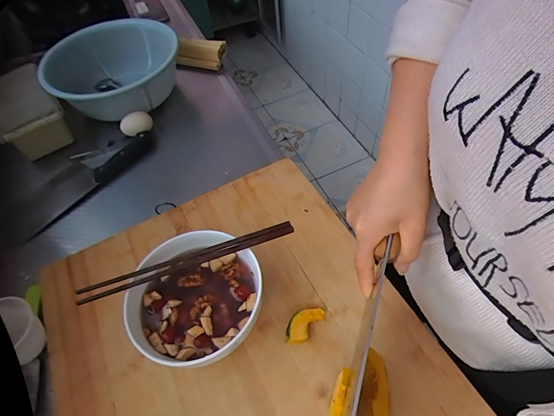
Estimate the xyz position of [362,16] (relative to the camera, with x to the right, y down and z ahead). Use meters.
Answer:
(0.327, -0.729, 1.298)

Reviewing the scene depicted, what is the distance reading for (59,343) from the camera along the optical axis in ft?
1.368

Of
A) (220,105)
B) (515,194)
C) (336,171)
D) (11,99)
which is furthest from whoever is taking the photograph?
(336,171)

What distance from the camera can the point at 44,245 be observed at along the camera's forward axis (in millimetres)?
524

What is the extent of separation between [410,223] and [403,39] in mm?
176

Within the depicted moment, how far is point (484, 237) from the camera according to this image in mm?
235

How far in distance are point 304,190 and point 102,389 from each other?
36.1 centimetres

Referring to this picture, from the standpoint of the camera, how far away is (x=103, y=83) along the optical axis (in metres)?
0.719

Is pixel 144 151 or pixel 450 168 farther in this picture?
pixel 144 151

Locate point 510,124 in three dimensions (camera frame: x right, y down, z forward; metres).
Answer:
(0.129, -0.046, 0.189)

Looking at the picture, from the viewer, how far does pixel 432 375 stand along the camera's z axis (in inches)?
14.53

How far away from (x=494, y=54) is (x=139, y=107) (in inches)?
23.71

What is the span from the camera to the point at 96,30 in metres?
0.699

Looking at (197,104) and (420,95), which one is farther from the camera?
(197,104)

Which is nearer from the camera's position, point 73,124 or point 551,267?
point 551,267

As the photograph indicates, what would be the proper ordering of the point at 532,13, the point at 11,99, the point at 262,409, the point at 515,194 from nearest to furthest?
the point at 532,13, the point at 515,194, the point at 262,409, the point at 11,99

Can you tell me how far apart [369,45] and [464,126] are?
1289 millimetres

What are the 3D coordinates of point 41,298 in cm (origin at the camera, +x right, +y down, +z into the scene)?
(-31.6, 12.1, 45.6)

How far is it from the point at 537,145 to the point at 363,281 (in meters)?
0.192

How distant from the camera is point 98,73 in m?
0.713

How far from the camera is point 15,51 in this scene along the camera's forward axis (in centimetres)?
101.3

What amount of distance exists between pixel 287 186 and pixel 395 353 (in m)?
0.274

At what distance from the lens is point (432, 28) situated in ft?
1.006
